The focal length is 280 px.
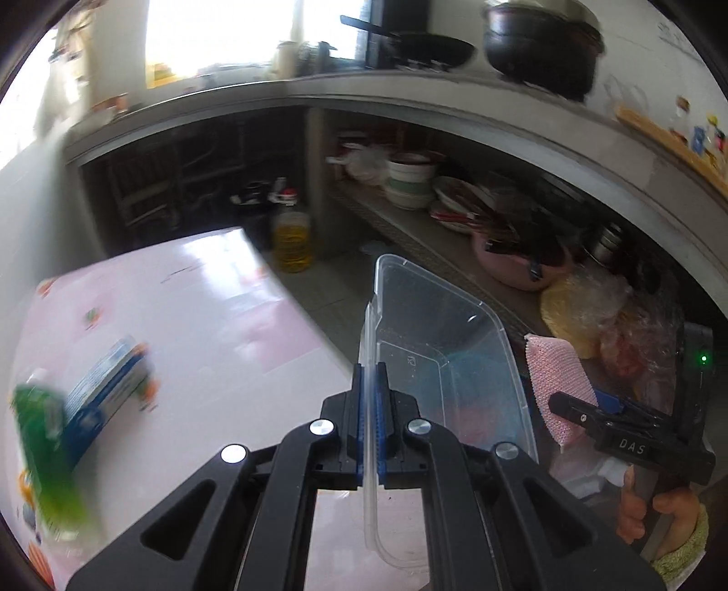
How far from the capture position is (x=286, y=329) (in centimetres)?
31.5

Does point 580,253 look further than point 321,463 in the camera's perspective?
Yes

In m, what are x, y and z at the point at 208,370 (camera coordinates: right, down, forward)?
(-0.168, 0.069, 0.263)

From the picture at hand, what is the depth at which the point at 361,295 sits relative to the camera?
1068mm

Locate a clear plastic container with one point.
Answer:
[436,345]

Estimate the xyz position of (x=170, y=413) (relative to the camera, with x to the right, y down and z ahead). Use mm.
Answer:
(-196, 109, 218)

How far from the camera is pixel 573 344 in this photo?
0.439 metres

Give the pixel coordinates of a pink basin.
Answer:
(523, 268)

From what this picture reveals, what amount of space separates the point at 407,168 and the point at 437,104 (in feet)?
1.115

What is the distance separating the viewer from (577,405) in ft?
0.540

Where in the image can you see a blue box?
(108, 387)

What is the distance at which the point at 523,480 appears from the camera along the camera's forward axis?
5.0cm

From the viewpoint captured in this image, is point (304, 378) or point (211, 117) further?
point (211, 117)

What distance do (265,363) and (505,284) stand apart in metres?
0.530

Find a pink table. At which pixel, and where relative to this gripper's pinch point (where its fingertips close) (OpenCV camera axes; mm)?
(204, 318), offset (-202, -19, 185)

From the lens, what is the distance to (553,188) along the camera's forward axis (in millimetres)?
574

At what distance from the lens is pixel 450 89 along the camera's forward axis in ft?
1.113

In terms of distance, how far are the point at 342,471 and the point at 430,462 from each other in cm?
2.3

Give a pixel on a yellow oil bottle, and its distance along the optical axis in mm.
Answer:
(291, 240), 1078 mm

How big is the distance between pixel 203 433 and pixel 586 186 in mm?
550

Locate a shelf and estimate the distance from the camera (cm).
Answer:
[409, 232], 72.1 cm

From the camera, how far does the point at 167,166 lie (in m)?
0.979

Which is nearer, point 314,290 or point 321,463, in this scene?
point 321,463
